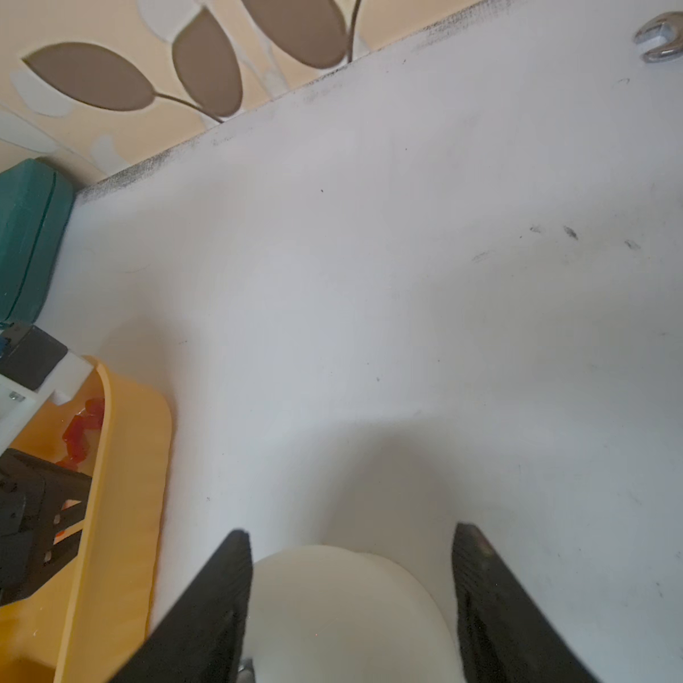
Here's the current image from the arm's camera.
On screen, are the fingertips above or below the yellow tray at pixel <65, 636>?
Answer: In the image, the fingertips are above the yellow tray at pixel <65, 636>.
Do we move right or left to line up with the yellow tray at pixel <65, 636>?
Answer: It's left for the yellow tray at pixel <65, 636>.
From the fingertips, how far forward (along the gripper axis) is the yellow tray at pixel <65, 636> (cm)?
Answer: Something like 5.6 centimetres.
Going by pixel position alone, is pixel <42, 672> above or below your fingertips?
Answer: Pixel <42, 672> appears below the fingertips in the camera image.
